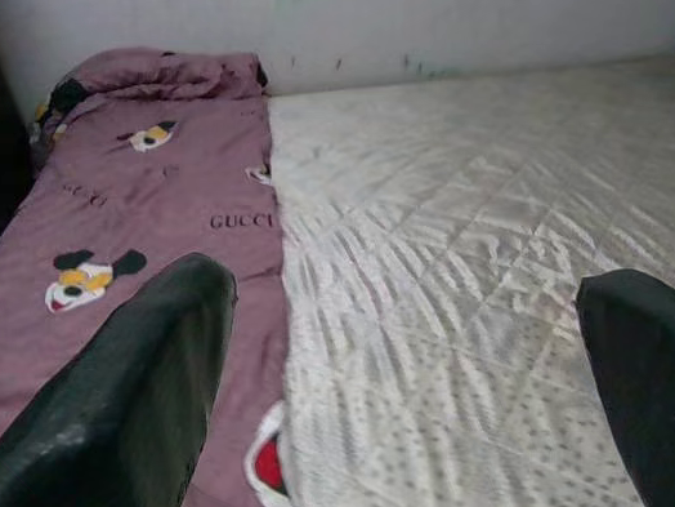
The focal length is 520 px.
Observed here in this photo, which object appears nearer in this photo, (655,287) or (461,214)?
(655,287)

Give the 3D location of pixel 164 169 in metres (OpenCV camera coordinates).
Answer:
(-0.319, -0.154, 0.989)

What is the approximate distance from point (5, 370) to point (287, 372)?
0.311 m

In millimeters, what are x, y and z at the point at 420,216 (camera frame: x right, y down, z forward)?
(135, -60, 849)

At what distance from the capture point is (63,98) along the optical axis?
1243 mm

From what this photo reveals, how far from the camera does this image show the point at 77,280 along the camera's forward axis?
0.747 meters

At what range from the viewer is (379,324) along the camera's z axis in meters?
0.649

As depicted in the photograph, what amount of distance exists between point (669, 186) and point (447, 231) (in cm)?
42.5

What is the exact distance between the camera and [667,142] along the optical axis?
1039 mm

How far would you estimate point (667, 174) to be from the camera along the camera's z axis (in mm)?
922

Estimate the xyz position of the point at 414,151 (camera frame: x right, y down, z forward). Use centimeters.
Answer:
(15.5, -20.5, 105.8)

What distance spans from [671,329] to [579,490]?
46.1cm

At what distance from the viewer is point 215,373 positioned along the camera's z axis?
0.093m

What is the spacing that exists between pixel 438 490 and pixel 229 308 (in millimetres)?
432

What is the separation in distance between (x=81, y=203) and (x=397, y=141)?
609 millimetres

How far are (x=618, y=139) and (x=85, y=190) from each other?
1034mm

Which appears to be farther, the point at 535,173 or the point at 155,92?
the point at 155,92

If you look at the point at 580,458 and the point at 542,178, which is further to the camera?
the point at 542,178

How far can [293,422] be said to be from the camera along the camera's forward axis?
0.537 metres

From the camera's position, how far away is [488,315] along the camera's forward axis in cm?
64.8

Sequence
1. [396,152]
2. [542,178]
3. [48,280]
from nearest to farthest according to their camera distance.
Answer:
[48,280], [542,178], [396,152]

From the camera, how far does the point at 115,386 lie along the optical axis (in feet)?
0.203

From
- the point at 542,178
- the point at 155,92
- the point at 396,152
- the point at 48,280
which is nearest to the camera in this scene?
the point at 48,280
